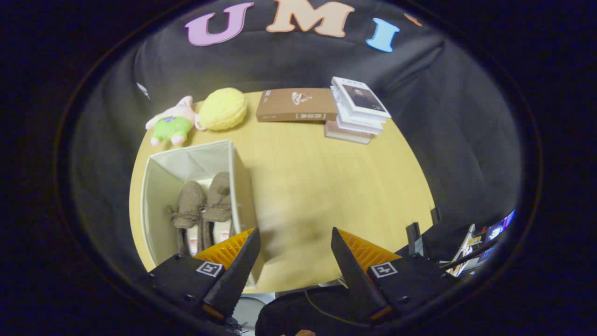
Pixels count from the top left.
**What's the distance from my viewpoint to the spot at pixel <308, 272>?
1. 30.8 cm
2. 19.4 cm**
1.

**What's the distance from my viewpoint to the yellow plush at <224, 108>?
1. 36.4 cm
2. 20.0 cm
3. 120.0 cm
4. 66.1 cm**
1.

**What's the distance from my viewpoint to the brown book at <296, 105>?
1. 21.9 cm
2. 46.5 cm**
2.

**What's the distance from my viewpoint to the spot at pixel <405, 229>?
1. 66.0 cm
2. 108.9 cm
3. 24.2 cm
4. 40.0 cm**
4.

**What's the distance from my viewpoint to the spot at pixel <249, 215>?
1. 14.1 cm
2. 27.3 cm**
2.

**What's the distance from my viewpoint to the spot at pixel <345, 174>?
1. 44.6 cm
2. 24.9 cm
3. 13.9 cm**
1.

